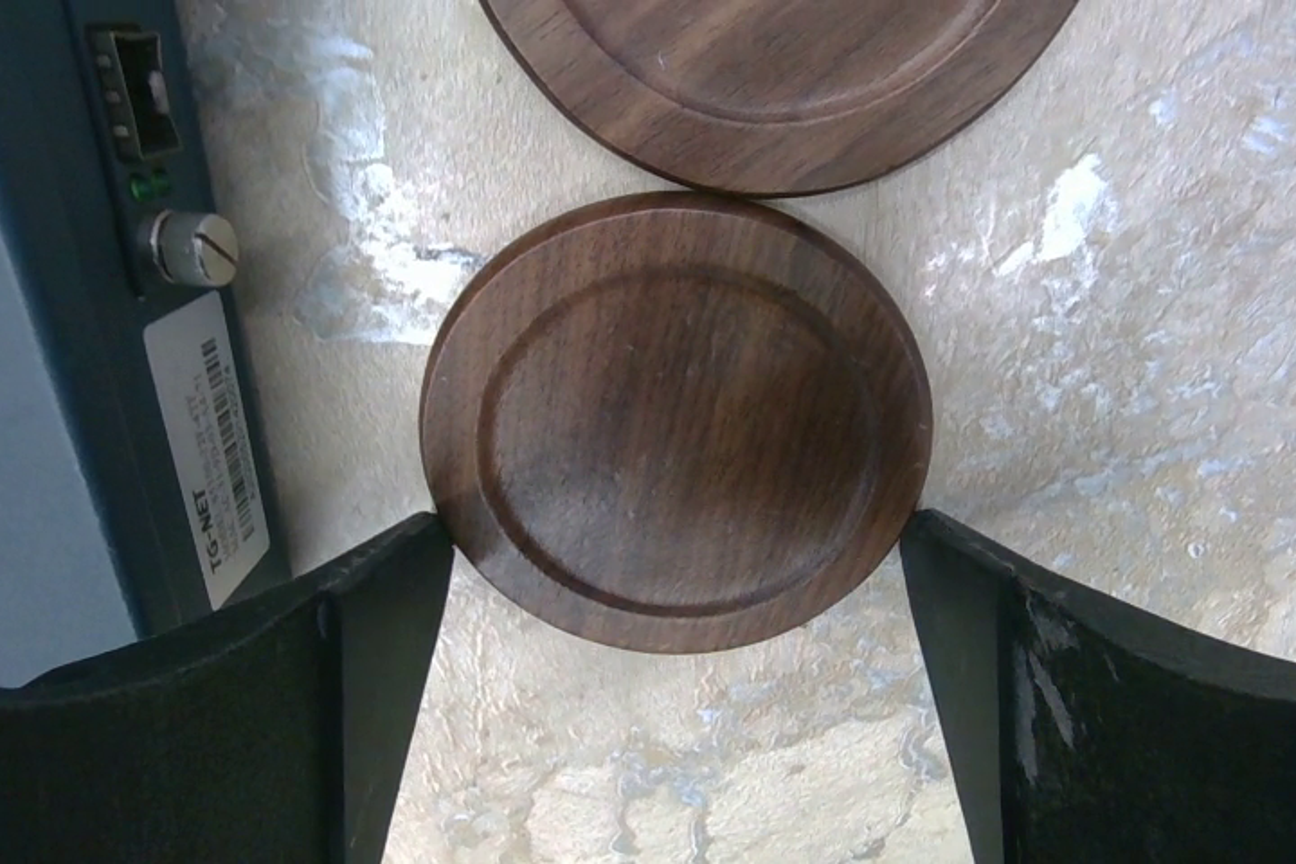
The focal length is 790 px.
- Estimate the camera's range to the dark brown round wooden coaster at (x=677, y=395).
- Looks like 13.0 cm.
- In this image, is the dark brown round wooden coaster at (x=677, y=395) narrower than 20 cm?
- Yes
